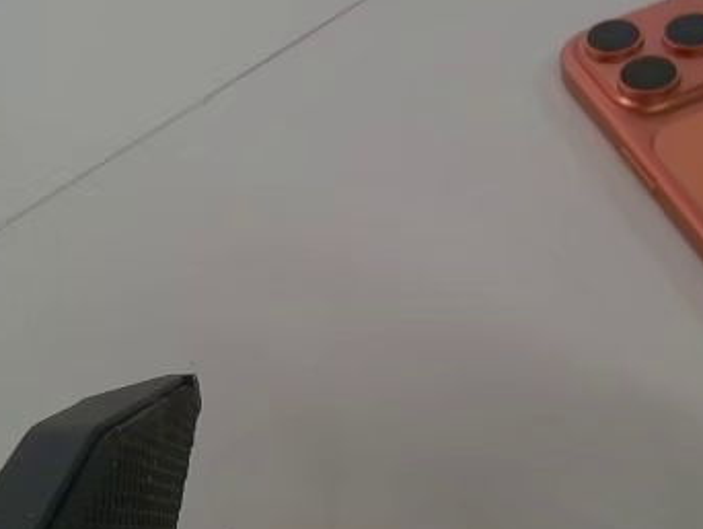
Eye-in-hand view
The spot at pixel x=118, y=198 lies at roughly 25 centimetres from the camera.
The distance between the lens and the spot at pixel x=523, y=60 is 24 centimetres.
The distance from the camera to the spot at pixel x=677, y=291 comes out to 18 centimetres.
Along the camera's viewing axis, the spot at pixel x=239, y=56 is 28 centimetres out.
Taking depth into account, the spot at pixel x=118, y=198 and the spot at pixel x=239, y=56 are 7 centimetres apart.
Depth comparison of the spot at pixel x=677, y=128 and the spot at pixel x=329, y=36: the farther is the spot at pixel x=329, y=36.
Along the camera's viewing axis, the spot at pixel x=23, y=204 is 26 centimetres out.
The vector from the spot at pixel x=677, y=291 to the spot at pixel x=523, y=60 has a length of 10 centimetres.
